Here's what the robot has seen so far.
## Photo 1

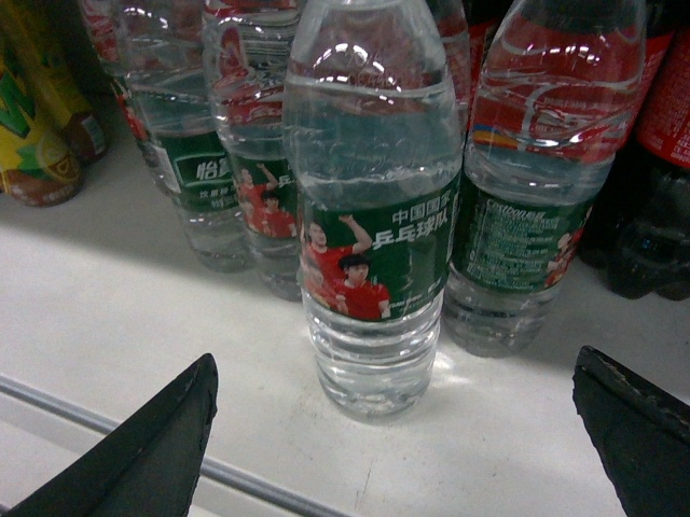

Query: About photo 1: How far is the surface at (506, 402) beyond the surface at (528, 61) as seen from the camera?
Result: 0.082 metres.
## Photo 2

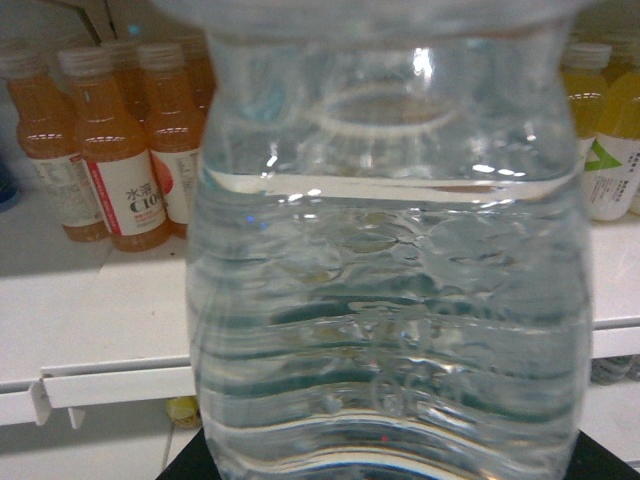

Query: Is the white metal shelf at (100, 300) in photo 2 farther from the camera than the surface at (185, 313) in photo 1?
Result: Yes.
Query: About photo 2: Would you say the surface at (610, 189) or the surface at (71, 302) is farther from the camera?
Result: The surface at (610, 189).
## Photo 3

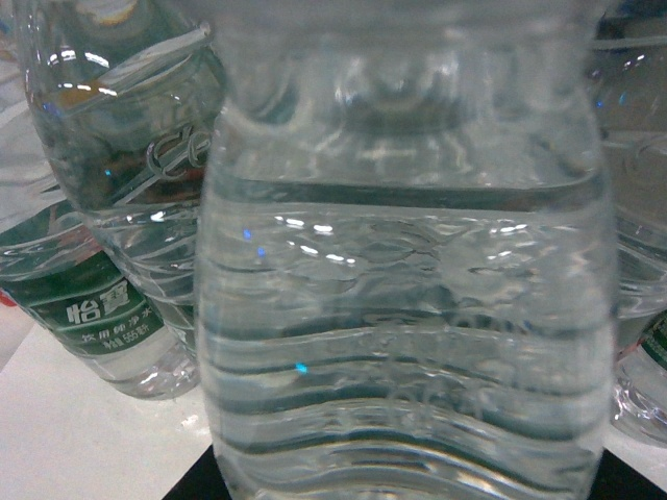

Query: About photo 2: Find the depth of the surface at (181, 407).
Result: 0.544 metres.
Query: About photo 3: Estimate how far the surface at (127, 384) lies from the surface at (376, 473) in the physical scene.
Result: 0.176 metres.
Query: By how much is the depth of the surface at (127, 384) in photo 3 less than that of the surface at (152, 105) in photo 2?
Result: 0.166 metres.
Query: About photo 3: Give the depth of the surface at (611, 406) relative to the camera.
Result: 0.190 metres.
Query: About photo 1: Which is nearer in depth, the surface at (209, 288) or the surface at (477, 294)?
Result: The surface at (477, 294).
